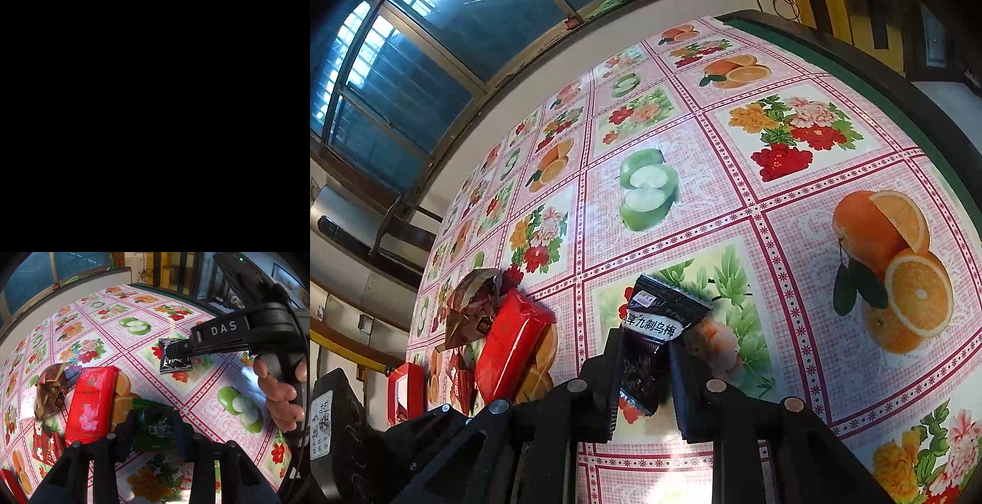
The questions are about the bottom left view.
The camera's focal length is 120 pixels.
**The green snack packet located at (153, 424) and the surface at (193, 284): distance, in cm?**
In the real scene, the green snack packet located at (153, 424) and the surface at (193, 284) are separated by 195.7 centimeters, point to point.

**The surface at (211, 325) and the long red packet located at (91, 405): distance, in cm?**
In the real scene, the surface at (211, 325) and the long red packet located at (91, 405) are separated by 14.3 centimeters, point to point.

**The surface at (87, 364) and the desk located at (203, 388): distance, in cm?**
In the real scene, the surface at (87, 364) and the desk located at (203, 388) are separated by 17.5 centimeters, point to point.

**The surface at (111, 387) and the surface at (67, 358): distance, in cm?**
In the real scene, the surface at (111, 387) and the surface at (67, 358) are separated by 13.2 centimeters, point to point.

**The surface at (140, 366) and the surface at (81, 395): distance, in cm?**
In the real scene, the surface at (140, 366) and the surface at (81, 395) are separated by 8.8 centimeters, point to point.

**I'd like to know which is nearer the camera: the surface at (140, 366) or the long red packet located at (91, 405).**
Looking at the surface at (140, 366) and the long red packet located at (91, 405), what sits nearer the lens is the long red packet located at (91, 405).

